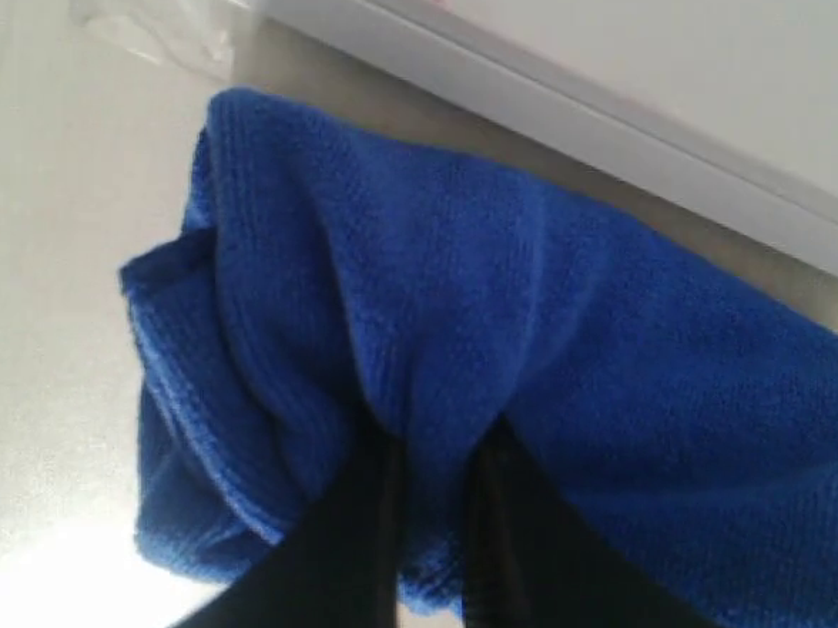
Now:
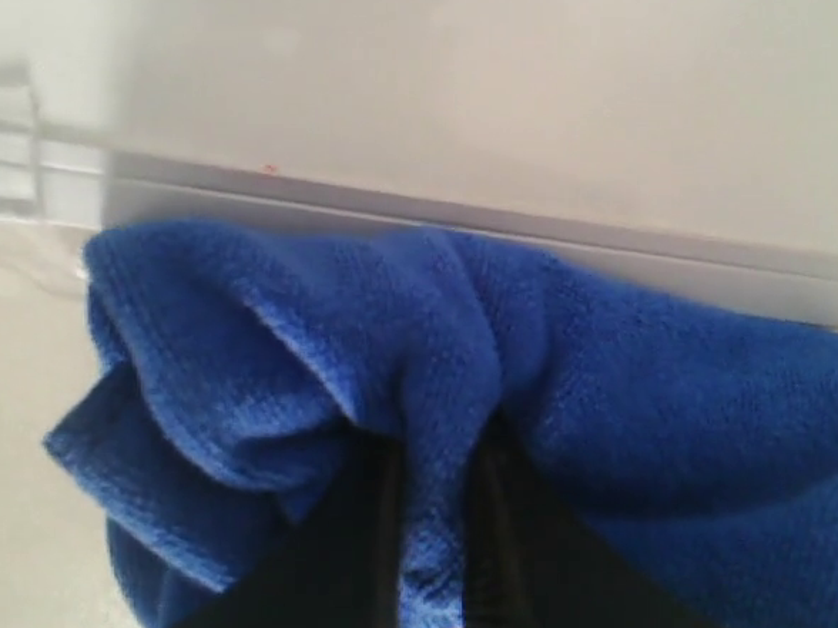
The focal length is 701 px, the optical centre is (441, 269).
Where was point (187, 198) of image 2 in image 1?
[346, 4]
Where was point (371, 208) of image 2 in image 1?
[513, 65]
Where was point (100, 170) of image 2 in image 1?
out of view
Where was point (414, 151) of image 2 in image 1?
[573, 19]
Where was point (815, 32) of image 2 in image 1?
out of view
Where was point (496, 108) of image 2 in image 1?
out of view
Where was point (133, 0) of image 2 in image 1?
out of view
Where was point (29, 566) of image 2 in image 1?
[80, 321]
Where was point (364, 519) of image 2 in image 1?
on the gripper
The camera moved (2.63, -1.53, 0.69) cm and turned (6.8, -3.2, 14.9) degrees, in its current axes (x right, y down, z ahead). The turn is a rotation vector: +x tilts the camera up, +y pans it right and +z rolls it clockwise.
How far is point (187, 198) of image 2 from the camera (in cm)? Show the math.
Match in image 1: (346, 4)
Lens distortion: small
Without the rotation = (346, 4) rotated by (-6.8, 3.2, -14.9) degrees = (336, 123)
Shift in x = 336 − 187 = 149 px
Pixels from centre = 336 − 441 = -105 px
Depth = (focal length × move right − pixels from centre × move ahead) / shift = (701 × 2.63 − (-105) × 0.69) / 149 = (1843.63 − (-72.45)) / 149 = 1916.08 / 149 = 12.9 cm
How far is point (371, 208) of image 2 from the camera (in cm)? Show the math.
Match in image 1: (513, 65)
Lens distortion: small
Without the rotation = (513, 65) rotated by (-6.8, 3.2, -14.9) degrees = (507, 135)
Shift in x = 507 − 371 = 136 px
Pixels from centre = 507 − 441 = 66 px
Depth = (focal length × move right − pixels from centre × move ahead) / shift = (701 × 2.63 − 66 × 0.69) / 136 = (1843.63 − 45.54) / 136 = 1798.09 / 136 = 13.2 cm
